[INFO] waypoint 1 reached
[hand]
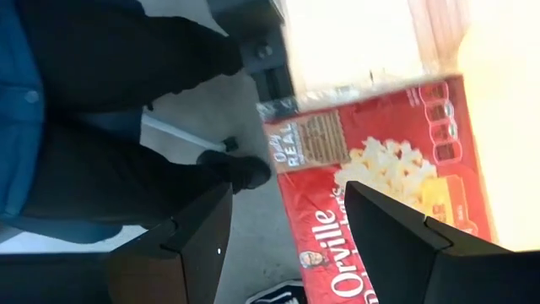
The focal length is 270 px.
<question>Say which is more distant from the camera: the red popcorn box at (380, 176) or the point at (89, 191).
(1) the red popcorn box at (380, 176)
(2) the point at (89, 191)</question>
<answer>2</answer>
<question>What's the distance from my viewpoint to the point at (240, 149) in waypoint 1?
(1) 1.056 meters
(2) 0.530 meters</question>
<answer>1</answer>
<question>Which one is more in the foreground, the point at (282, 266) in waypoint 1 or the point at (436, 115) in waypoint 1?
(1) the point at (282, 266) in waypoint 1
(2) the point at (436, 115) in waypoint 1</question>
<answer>2</answer>
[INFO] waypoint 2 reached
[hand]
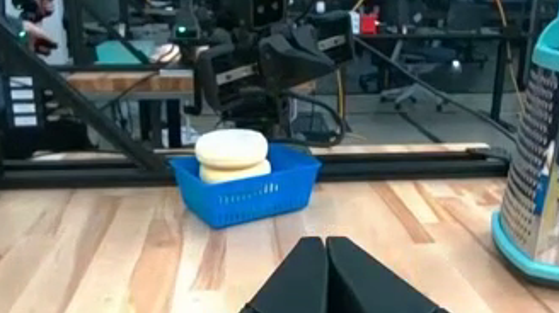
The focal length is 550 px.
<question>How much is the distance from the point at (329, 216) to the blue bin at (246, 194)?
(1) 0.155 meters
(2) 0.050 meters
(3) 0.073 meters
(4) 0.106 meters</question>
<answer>4</answer>
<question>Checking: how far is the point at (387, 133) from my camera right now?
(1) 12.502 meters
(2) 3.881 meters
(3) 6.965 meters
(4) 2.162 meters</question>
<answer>2</answer>
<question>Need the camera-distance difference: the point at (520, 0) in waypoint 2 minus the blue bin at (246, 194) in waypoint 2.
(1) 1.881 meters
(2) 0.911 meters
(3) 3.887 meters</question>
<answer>3</answer>
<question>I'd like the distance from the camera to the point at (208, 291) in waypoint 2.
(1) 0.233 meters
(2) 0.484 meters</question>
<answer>2</answer>
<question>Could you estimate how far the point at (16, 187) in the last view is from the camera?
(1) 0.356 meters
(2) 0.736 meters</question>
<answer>2</answer>
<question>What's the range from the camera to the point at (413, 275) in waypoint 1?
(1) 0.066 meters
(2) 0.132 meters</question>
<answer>1</answer>
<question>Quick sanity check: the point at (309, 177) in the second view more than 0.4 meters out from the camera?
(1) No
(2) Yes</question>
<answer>2</answer>
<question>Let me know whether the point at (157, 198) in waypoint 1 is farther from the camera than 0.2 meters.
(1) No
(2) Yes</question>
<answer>2</answer>
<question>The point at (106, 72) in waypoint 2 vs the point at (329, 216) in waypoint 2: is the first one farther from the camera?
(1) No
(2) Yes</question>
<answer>2</answer>
